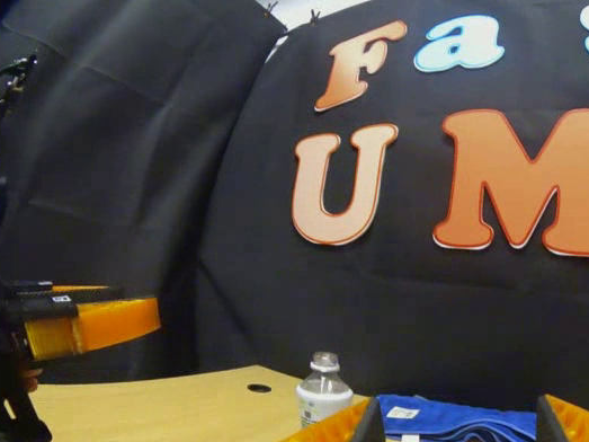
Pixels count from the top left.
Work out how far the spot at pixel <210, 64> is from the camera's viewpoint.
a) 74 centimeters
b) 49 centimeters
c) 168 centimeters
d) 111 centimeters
d) 111 centimeters
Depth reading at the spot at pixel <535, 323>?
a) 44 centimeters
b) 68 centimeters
a) 44 centimeters
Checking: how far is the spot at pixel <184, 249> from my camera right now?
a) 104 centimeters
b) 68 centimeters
a) 104 centimeters
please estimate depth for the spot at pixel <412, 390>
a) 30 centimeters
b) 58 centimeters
b) 58 centimeters
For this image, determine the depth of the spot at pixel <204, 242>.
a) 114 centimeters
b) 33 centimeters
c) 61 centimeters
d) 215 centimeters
a) 114 centimeters
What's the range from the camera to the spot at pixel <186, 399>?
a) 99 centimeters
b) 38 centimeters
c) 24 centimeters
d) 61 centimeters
d) 61 centimeters
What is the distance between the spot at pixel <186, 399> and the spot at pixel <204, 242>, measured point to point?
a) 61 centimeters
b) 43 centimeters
a) 61 centimeters
